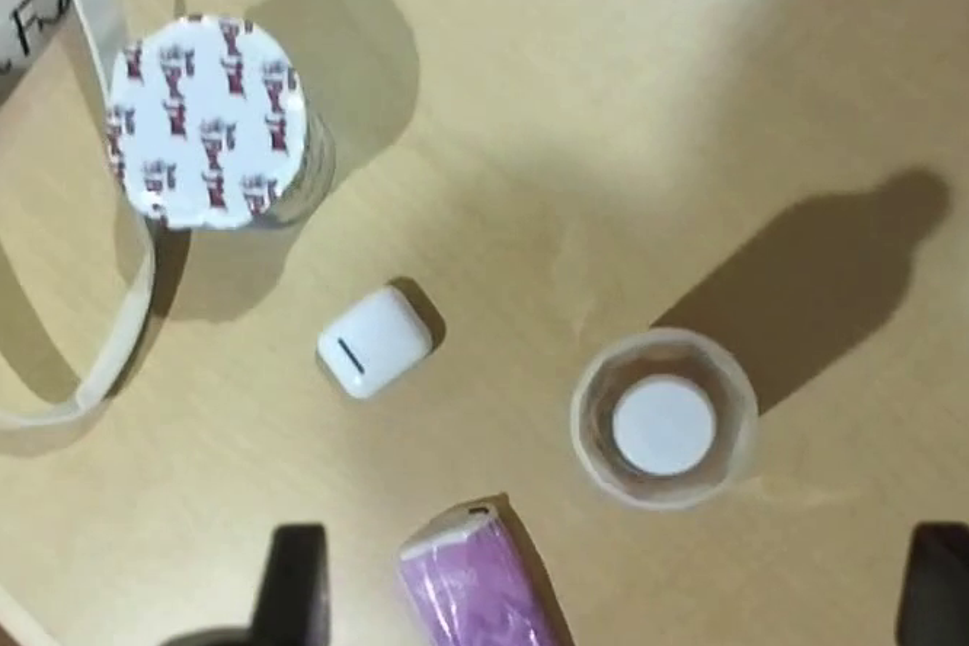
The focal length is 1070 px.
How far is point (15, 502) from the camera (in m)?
0.611
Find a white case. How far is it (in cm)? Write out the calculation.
Position in the image: (376, 342)
Endpoints: (332, 373), (414, 313)
Span in pixels = √((414 - 332)² + (373 - 313)²) = 102 px
True span ≈ 5.2 cm
Depth = focal length · true span / span in pixels = 1070 · 5.2 / 102 = 54.5 cm
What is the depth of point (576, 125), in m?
0.529
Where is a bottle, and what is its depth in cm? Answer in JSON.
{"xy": [664, 425], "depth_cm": 33.2}
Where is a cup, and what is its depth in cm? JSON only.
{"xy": [208, 121], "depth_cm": 48.3}
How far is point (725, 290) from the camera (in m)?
0.520
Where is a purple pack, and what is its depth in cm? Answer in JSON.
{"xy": [491, 630], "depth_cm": 53.7}
